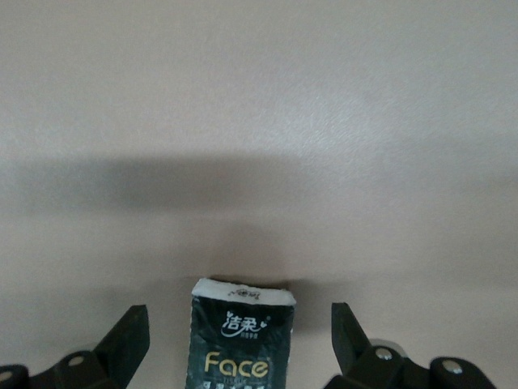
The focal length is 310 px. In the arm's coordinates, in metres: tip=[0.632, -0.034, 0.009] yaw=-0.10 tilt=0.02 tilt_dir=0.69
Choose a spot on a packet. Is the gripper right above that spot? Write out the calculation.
Packet: at (235, 345)
Spot straight below the gripper: (240, 309)
Gap right in the image ~ -0.003 m
Gap up in the image ~ -0.013 m
Image right, in the arm's axes = (cos(yaw), sin(yaw)) = (cos(-0.10), sin(-0.10)) = (0.995, -0.100)
Image up, in the arm's axes = (-sin(yaw), cos(yaw)) = (0.100, 0.995)
Move = gap right * image right + gap up * image up = -0.003 * (0.995, -0.100) + (-0.013) * (0.100, 0.995) = (-0.004, -0.013) m
New position = tip + move = (0.632, -0.034) + (-0.004, -0.013) = (0.628, -0.047) m
Length of the move = sqrt((-0.004)**2 + (-0.013)**2) = 0.014 m
Lined up (within 0.02 m)? 0.014 < 0.02, so yes
